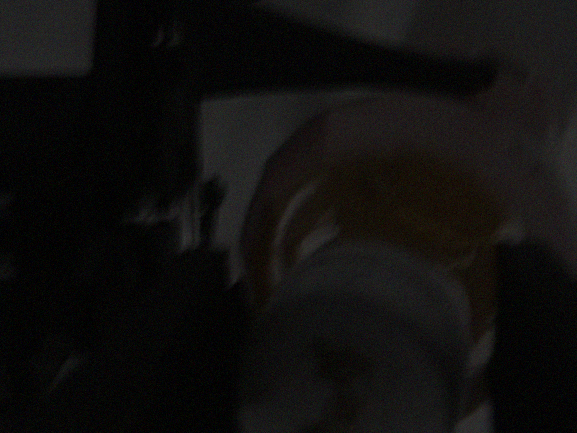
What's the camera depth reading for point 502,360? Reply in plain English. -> Around 11.1 cm.
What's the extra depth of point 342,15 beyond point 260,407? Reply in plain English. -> 20.2 cm farther.
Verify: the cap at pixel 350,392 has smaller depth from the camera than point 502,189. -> Yes
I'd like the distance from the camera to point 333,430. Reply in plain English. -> It's roughly 11.8 cm from the lens.
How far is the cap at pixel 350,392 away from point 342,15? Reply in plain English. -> I get 22.7 cm.
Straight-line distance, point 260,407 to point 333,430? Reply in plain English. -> About 1.0 cm apart.
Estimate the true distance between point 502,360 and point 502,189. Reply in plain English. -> About 4.6 cm apart.
